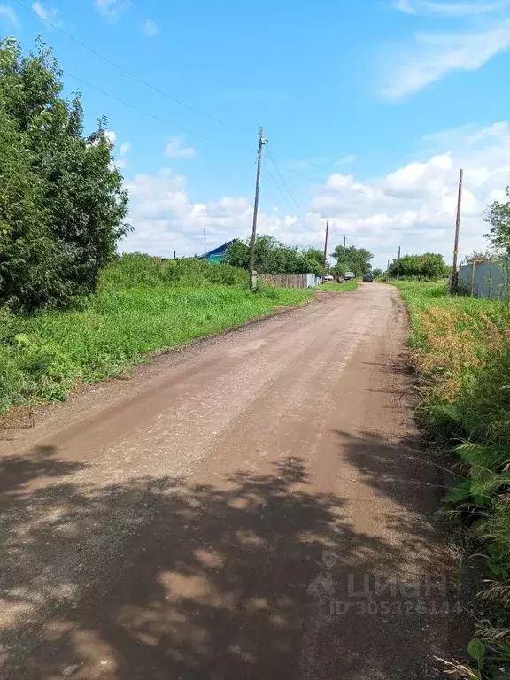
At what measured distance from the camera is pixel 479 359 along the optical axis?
5.89 m

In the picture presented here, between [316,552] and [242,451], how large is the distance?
1989 millimetres

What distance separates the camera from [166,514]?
3.98m

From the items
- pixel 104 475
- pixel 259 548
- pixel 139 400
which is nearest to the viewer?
pixel 259 548

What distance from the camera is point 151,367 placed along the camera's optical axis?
982 cm

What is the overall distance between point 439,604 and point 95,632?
6.45ft

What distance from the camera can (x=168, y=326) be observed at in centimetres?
1317

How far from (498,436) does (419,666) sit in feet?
7.08

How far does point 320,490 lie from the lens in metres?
4.51

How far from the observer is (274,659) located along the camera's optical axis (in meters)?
2.58

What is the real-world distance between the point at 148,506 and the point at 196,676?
178 centimetres

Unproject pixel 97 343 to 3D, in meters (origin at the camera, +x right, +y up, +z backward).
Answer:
(-3.02, -0.06, -9.82)

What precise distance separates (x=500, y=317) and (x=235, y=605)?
5.40 meters

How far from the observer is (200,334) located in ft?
44.5

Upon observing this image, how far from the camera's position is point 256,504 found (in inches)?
165

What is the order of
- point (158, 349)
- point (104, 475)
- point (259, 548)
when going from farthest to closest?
point (158, 349)
point (104, 475)
point (259, 548)

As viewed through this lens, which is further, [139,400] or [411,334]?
[411,334]

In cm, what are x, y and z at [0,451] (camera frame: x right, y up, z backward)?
(-268, -117, -539)

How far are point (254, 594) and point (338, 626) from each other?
1.71ft

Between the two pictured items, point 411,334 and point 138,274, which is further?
point 138,274

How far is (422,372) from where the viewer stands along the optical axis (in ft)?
28.6

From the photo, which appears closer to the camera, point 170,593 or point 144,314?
point 170,593

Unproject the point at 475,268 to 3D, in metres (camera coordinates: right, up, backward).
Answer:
(11.84, 3.84, -27.55)
